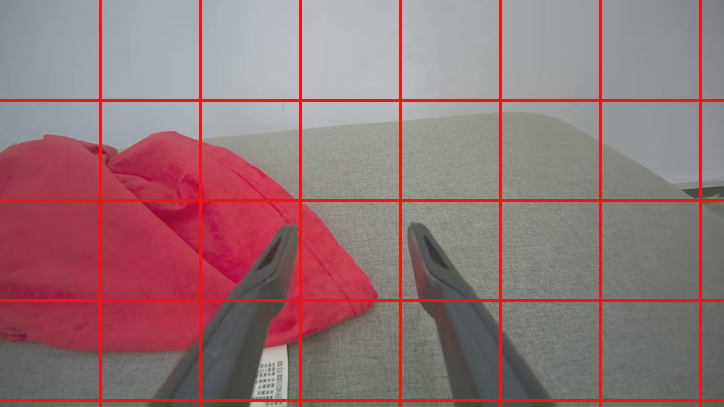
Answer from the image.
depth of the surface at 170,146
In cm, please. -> around 27 cm
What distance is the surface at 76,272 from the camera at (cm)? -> around 18 cm
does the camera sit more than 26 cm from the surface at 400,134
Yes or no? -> yes
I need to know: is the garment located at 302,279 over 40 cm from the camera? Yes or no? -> no
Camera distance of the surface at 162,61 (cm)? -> around 51 cm
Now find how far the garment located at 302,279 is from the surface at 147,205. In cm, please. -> around 15 cm
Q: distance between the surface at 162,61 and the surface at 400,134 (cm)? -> around 50 cm
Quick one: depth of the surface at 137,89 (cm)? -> around 53 cm
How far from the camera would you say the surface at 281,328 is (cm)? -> around 16 cm
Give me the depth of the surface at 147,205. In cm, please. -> around 22 cm
